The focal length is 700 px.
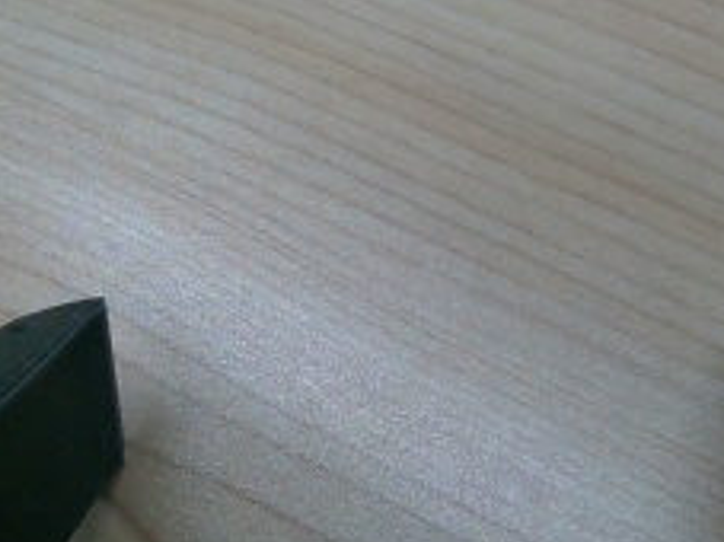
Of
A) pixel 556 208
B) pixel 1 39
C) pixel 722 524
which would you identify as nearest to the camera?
pixel 722 524

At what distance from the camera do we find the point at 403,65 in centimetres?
12.7

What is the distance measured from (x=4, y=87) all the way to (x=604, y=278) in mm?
110

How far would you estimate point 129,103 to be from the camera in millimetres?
126

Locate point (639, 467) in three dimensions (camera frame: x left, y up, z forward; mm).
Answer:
(-38, -27, 92)

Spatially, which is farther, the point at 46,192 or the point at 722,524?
the point at 46,192

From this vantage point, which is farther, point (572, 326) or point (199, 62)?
point (199, 62)

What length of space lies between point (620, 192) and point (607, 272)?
15mm

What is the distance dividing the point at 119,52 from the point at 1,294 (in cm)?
5.1

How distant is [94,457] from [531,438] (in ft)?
0.18

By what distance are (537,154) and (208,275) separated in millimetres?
58

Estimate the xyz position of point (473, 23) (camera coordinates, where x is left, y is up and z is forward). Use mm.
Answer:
(-21, 47, 131)

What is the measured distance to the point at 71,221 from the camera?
0.12 m

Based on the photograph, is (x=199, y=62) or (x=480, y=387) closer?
(x=480, y=387)

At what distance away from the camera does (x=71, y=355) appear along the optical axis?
71mm

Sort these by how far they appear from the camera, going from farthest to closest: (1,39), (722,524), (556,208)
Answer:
1. (1,39)
2. (556,208)
3. (722,524)

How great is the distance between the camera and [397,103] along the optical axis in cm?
12.3

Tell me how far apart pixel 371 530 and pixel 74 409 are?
4.1 centimetres

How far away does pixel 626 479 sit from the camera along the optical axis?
0.301ft

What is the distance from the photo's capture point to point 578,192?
113mm

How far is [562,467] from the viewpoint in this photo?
93 millimetres

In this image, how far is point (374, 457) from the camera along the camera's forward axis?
0.312 feet

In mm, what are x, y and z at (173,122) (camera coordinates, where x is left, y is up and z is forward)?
(33, 26, 123)
